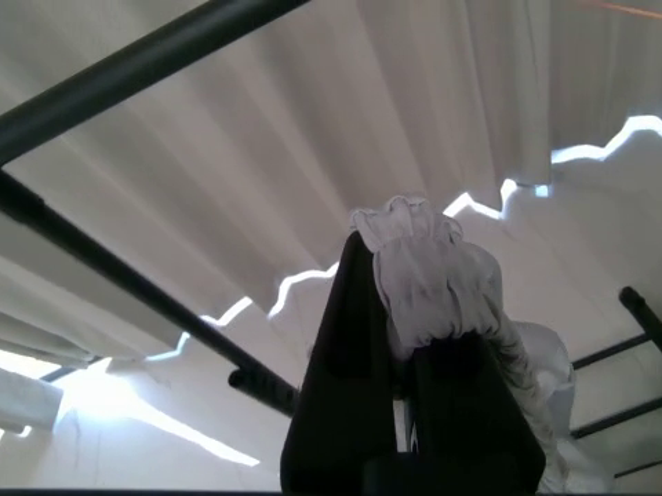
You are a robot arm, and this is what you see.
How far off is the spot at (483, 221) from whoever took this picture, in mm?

1417 mm

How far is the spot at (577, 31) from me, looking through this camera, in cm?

105.3 cm

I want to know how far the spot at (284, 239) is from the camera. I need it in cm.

139.8 cm

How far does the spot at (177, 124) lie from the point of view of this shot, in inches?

40.2 in

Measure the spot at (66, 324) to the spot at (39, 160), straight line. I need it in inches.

25.8 in

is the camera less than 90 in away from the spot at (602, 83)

Yes

